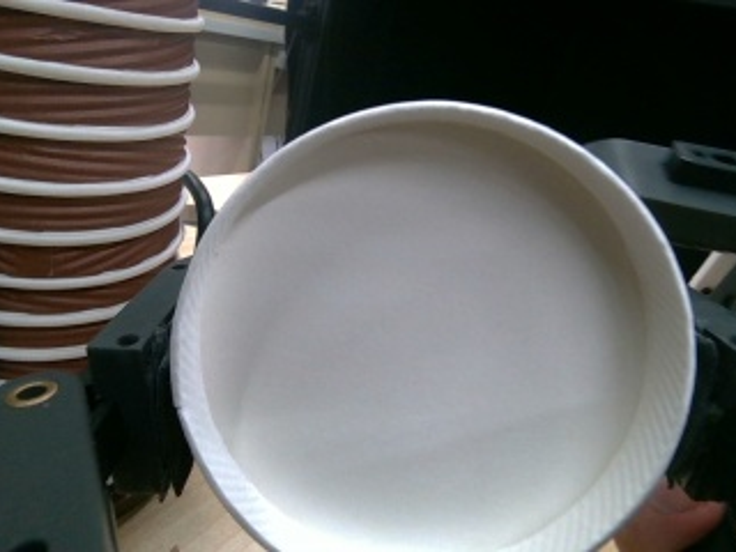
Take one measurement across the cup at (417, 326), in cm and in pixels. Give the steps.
Physical size ~ 7.9 cm
Edges: (173, 326), (693, 326)
Size in pixels = 693 - 173 = 520 px
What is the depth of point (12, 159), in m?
0.13
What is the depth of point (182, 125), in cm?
15.9
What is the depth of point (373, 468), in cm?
8.4
